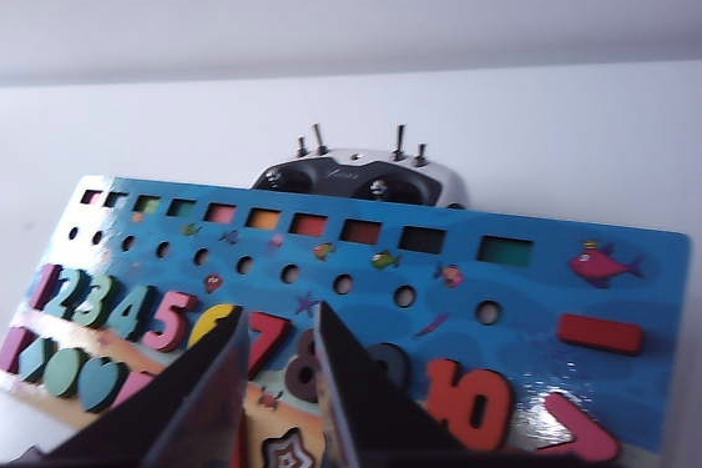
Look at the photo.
- Sliding the star cutout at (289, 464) straight sideways in the image until it meets the red bar block at (597, 333), which direction would it travel: right or left?
- Right.
- Which side should I shove the red bar block at (597, 333) from, left or right, so it slides out of the frame across the more distant side edge?
- Right.
